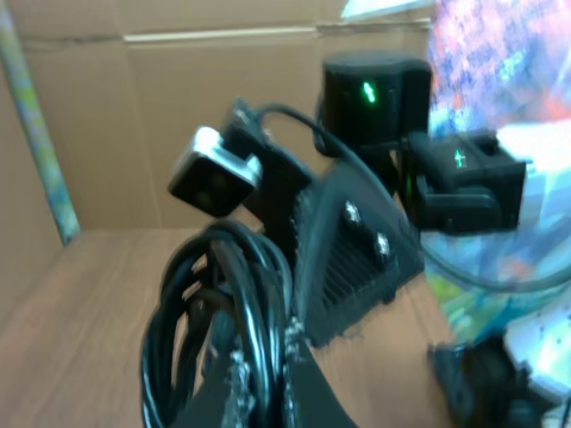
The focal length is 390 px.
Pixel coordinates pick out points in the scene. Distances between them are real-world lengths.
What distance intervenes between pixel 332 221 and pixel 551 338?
336 mm

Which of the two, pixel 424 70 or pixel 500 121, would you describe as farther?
pixel 500 121

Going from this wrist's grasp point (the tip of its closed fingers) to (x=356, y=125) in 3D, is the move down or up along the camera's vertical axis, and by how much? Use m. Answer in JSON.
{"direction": "up", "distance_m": 0.093}

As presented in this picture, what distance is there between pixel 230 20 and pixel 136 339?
1.997 ft

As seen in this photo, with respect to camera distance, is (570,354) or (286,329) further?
(570,354)

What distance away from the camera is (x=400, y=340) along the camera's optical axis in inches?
25.09

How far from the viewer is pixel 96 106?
2.653 ft

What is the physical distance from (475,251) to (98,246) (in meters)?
0.959

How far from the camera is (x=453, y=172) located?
25.4cm

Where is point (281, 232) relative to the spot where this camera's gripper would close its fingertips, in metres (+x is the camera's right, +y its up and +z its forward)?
(0.001, 0.023, 0.133)

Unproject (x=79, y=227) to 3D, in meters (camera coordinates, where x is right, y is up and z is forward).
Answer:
(-0.520, -0.034, 0.955)

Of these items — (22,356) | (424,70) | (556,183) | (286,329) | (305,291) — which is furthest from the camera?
(22,356)

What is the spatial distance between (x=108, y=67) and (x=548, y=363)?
85.1 centimetres

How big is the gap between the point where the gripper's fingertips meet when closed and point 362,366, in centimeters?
55.2

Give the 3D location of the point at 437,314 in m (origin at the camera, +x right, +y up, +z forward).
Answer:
(0.267, -0.177, 0.686)

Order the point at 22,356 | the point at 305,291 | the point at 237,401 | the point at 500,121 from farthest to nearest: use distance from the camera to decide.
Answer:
the point at 500,121 → the point at 22,356 → the point at 305,291 → the point at 237,401

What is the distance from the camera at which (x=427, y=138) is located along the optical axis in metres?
0.275

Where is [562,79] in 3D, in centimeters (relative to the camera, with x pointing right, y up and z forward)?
(57.9, 28.3, 81.8)

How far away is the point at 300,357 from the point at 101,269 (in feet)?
2.805

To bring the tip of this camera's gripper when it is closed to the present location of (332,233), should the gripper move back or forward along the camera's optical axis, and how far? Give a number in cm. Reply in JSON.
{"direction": "forward", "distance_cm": 7.5}

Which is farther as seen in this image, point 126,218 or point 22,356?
point 126,218

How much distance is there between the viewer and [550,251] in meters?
1.038

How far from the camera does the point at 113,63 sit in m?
0.766

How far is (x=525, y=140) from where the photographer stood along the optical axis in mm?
276

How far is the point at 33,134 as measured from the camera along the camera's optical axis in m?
0.804

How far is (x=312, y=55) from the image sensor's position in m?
0.768
